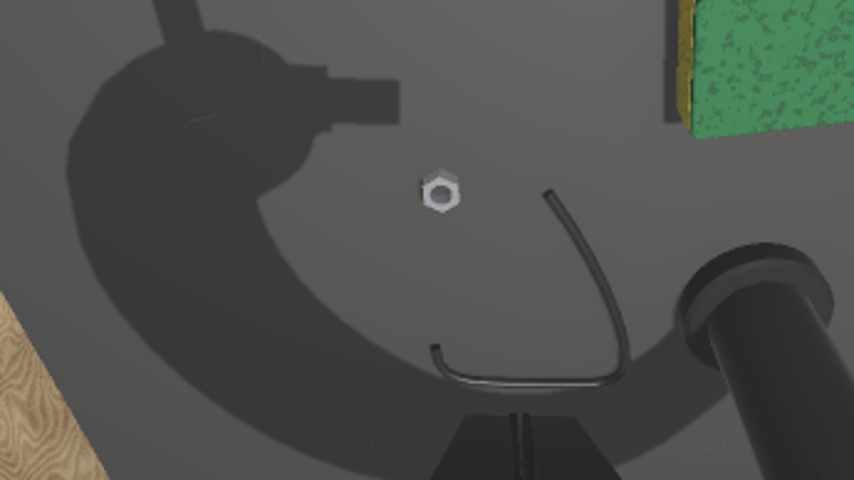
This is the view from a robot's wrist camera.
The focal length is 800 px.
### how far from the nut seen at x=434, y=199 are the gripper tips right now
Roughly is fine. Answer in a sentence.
From the fingertips, the distance to the nut seen at x=434, y=199 comes to 33 cm.

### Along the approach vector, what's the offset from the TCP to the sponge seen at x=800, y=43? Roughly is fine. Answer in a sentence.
Ignoring sideways offset, the sponge seen at x=800, y=43 is ahead of the fingertips along the gripper's axis by 27 cm.

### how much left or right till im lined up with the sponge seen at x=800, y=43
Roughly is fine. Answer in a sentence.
With respect to the gripper tips, the lateral displacement of the sponge seen at x=800, y=43 is 14 cm to the right.

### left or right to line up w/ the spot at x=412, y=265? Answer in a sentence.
For alignment with the spot at x=412, y=265, the direction of travel is left.

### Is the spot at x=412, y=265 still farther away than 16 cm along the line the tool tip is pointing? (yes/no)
Yes

